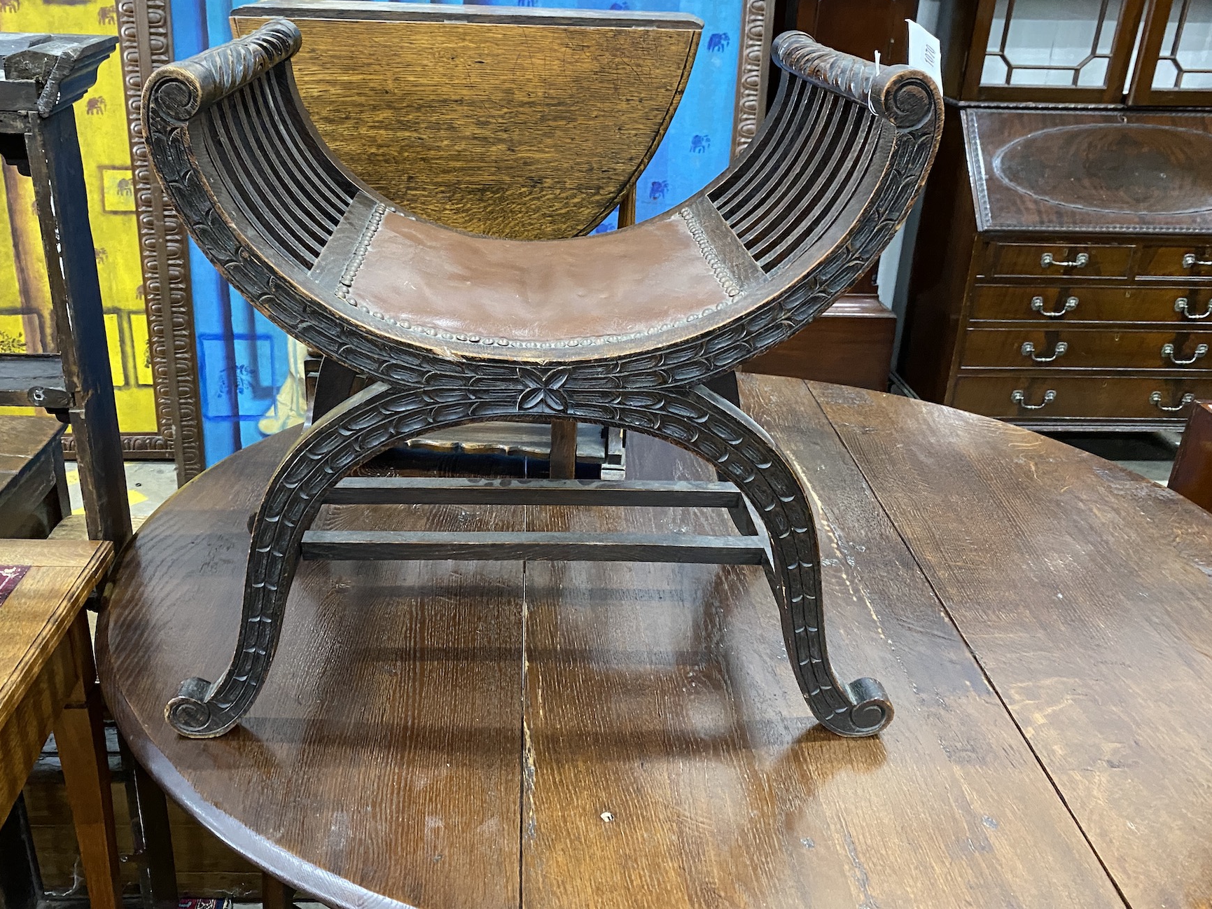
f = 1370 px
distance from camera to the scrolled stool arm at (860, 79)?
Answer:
approx. 1.31 m
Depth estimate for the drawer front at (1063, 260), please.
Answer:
approx. 3.07 m
